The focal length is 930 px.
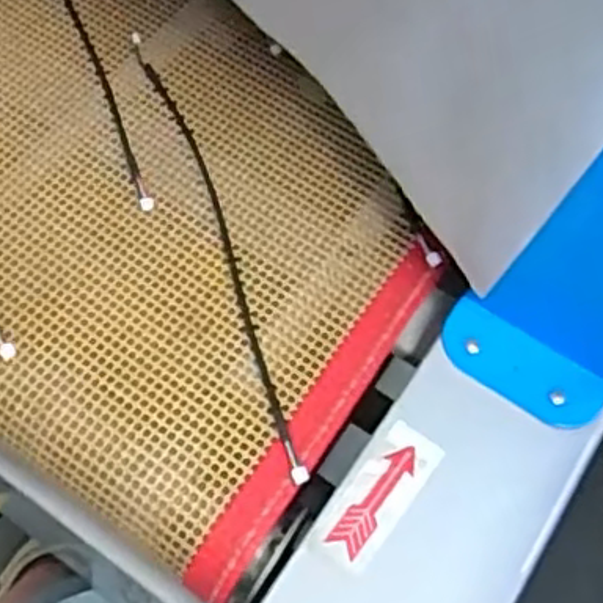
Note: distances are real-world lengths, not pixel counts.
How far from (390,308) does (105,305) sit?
142mm

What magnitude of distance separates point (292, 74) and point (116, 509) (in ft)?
0.912

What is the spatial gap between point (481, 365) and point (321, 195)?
5.04 inches

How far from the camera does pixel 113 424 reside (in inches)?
16.87

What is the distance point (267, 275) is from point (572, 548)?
25.93 inches

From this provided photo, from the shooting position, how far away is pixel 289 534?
407 mm

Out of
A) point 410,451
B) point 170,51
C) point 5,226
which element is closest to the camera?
point 410,451

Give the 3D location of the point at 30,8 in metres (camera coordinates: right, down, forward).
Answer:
(-0.161, -0.175, 0.536)

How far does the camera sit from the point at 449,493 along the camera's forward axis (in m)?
0.414

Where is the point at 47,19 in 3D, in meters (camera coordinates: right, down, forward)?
(-0.150, -0.167, 0.534)

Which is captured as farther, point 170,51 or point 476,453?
point 170,51

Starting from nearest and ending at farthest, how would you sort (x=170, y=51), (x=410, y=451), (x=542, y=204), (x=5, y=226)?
(x=542, y=204)
(x=410, y=451)
(x=5, y=226)
(x=170, y=51)

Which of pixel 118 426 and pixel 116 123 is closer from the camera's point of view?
pixel 118 426

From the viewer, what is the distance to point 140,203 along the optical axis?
48.3cm

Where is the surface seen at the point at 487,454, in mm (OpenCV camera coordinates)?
(82, 68, 425)

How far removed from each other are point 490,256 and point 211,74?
8.22 inches

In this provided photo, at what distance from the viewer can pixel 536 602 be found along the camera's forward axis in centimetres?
93.9

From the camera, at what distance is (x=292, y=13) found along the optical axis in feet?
1.499

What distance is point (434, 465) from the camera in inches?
16.51

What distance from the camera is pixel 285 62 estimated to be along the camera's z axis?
550 mm

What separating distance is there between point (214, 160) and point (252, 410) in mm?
147

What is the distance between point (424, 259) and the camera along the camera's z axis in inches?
19.14

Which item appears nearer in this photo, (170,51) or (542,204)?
(542,204)
